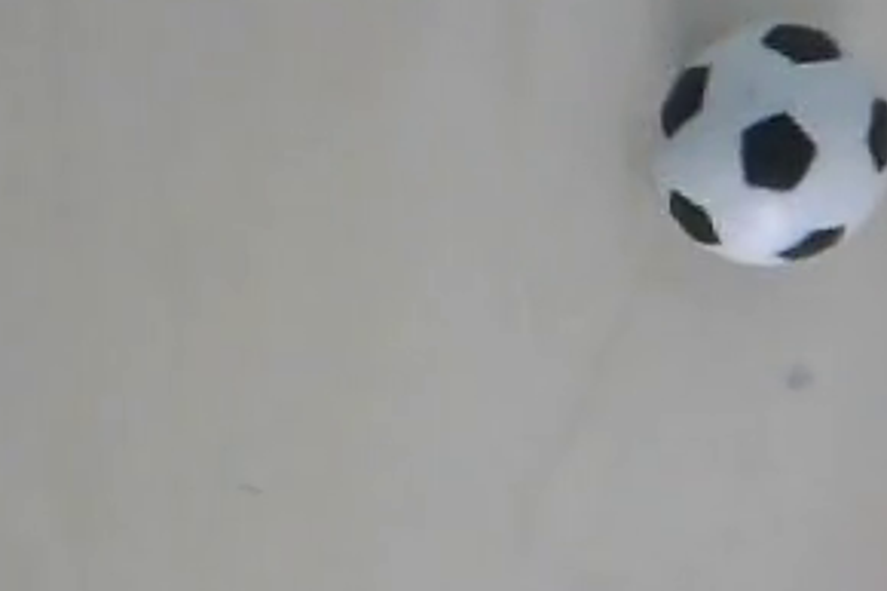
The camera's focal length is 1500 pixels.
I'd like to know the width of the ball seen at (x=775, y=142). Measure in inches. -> 1.3in
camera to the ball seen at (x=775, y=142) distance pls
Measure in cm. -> 20.5cm
